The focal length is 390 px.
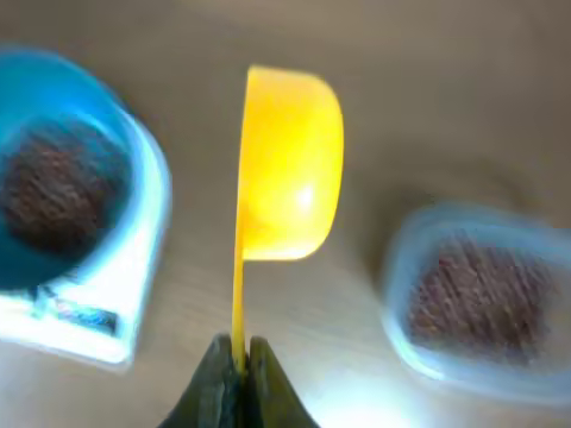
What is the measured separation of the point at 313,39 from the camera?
0.364 metres

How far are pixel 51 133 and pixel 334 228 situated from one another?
0.259m

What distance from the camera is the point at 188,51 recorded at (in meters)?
0.354

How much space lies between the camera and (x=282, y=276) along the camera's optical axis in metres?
0.359

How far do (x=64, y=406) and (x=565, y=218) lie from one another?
498 millimetres

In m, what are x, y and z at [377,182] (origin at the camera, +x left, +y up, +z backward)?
(-0.084, 0.029, -0.368)

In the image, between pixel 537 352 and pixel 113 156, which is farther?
pixel 537 352

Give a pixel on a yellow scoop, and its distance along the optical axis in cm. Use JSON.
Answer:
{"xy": [283, 167], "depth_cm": 10.8}

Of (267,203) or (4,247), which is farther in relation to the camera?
(4,247)

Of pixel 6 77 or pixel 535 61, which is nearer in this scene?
pixel 6 77

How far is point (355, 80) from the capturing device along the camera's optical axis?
0.367 metres

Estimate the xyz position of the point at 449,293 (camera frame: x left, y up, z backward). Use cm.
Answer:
(-12.9, -6.3, -32.2)

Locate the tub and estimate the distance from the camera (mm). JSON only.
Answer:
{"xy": [493, 296], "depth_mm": 331}

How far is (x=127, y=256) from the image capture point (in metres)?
0.324

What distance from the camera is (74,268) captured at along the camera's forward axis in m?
0.296

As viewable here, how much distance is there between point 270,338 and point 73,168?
22.9cm

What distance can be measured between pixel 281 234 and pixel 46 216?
0.872 feet

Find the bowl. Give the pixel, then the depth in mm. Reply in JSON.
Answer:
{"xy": [10, 167], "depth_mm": 297}

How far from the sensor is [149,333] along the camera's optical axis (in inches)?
13.71

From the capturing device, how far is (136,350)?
1.139 feet
